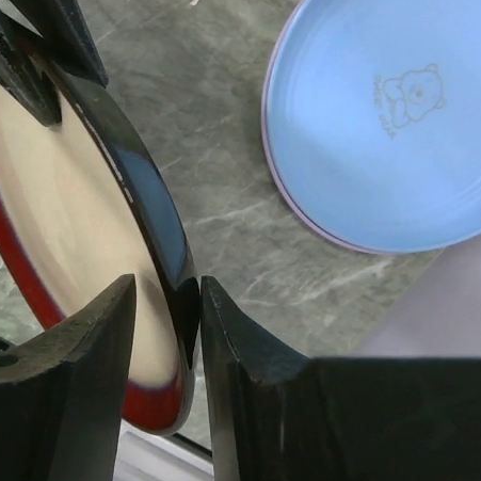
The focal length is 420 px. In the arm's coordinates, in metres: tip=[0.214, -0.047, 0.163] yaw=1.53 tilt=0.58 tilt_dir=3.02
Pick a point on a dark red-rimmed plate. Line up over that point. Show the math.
Dark red-rimmed plate: at (74, 201)
Going straight down, the gripper lands at: (165, 285)
Gap right in the picture ≈ -0.041 m
Gap up in the picture ≈ 0.020 m
Picture right, in the arm's axes = (cos(yaw), sin(yaw)) = (cos(1.53), sin(1.53)) = (0.041, 0.999)
Picture up, in the arm's axes = (-sin(yaw), cos(yaw)) = (-0.999, 0.041)
Move = gap right * picture right + gap up * picture up = -0.041 * (0.041, 0.999) + 0.020 * (-0.999, 0.041) = (-0.022, -0.040) m
New position = tip + move = (0.214, -0.047) + (-0.022, -0.040) = (0.192, -0.087) m
Distance to move = sqrt((-0.022)^2 + (-0.040)^2) = 0.046 m
Lined up to begin with (within 0.02 m)? 0.046 >= 0.02, so no
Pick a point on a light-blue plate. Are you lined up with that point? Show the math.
Light-blue plate: at (389, 107)
Going straight down, the gripper lands at: (165, 285)
Gap right in the picture ≈ 0.151 m
Gap up in the picture ≈ 0.060 m
Picture right, in the arm's axes = (cos(yaw), sin(yaw)) = (cos(1.53), sin(1.53)) = (0.041, 0.999)
Picture up, in the arm's axes = (-sin(yaw), cos(yaw)) = (-0.999, 0.041)
Move = gap right * picture right + gap up * picture up = 0.151 * (0.041, 0.999) + 0.060 * (-0.999, 0.041) = (-0.054, 0.153) m
New position = tip + move = (0.214, -0.047) + (-0.054, 0.153) = (0.160, 0.106) m
Distance to move = sqrt((-0.054)^2 + 0.153^2) = 0.162 m
Lined up (within 0.02 m)? 0.162 >= 0.02, so no
